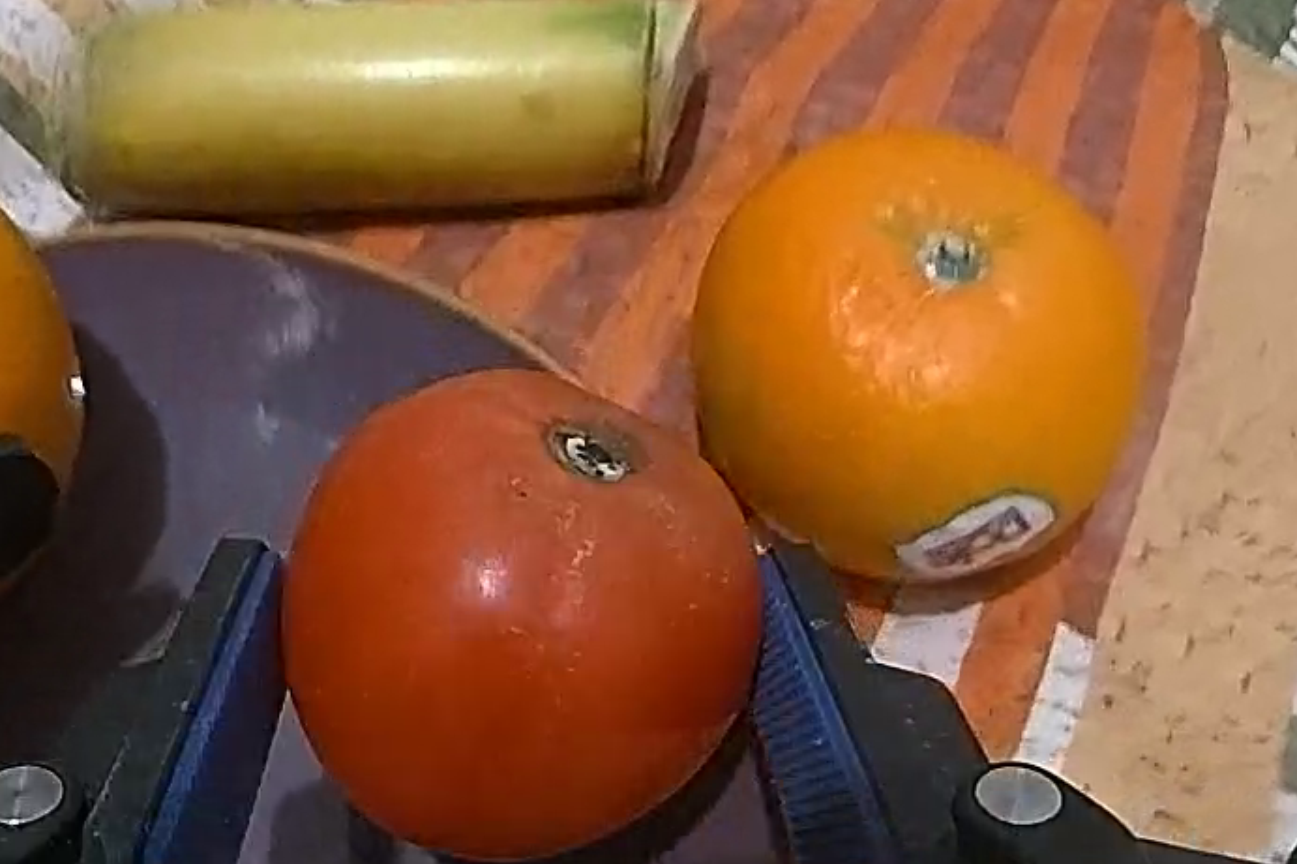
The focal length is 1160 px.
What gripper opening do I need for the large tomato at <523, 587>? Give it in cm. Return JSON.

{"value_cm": 5}

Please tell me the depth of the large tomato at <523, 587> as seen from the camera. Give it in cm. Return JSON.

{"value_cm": 10}

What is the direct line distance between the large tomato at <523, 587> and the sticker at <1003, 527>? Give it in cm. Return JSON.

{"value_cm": 7}

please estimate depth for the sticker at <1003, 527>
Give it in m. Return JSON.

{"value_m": 0.13}

